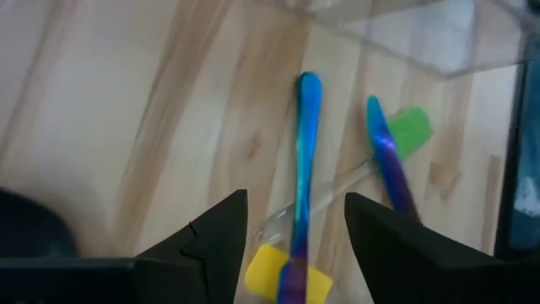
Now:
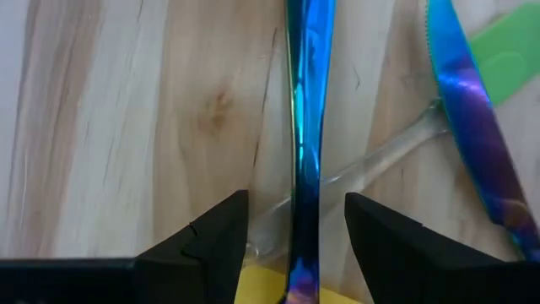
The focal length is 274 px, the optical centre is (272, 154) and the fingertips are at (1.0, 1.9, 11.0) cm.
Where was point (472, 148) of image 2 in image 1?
[390, 182]
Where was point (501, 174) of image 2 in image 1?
[404, 196]
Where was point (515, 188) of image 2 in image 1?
[412, 205]
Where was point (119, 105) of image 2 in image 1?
[196, 141]
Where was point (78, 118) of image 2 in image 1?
[170, 146]
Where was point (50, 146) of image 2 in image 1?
[151, 161]
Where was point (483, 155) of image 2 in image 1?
[395, 185]
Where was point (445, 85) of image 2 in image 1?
[376, 146]
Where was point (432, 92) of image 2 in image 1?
[369, 149]
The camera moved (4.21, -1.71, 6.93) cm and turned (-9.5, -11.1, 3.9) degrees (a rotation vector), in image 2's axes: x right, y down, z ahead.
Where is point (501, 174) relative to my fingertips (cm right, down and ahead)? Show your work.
Match in image 1: (404, 196)
Lens distortion: small
Without the rotation = (404, 196) rotated by (9.5, 11.1, -3.9) degrees = (477, 140)
Disparity in y = 140 - 174 = -34 px
Pixels from centre = 140 - 154 = -14 px
Depth = (focal length × move down - pixels from centre × move ahead) / disparity = (274 × (-1.71) - (-14) × 6.93) / (-34) = (-468.54 - (-97.02)) / (-34) = -371.52 / (-34) = 10.9 cm
Right of the camera ≈ 9.3 cm
Down from the camera ≈ 0.8 cm
From the fingertips = (right, down, depth) - fingertips = (9.3, 0.8, 10.9) - (1.0, 1.9, 11.0) = (8.3, -1.1, -0.1) cm
If I closed now, would that point be between the fingertips? no
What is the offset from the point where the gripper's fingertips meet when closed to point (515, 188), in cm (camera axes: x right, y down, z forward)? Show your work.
Match in image 1: (412, 205)
Lens distortion: small
Without the rotation = (412, 205) rotated by (9.5, 11.1, -3.9) degrees = (486, 150)
Disparity in y = 150 - 188 = -38 px
Pixels from centre = 150 - 154 = -4 px
Depth = (focal length × move down - pixels from centre × move ahead) / disparity = (274 × (-1.71) - (-4) × 6.93) / (-38) = (-468.54 - (-27.72)) / (-38) = -440.82 / (-38) = 11.6 cm
Right of the camera ≈ 10.5 cm
Down from the camera ≈ 1.5 cm
From the fingertips = (right, down, depth) - fingertips = (10.5, 1.5, 11.6) - (1.0, 1.9, 11.0) = (9.5, -0.4, 0.6) cm
If I closed now, would that point be between the fingertips? no
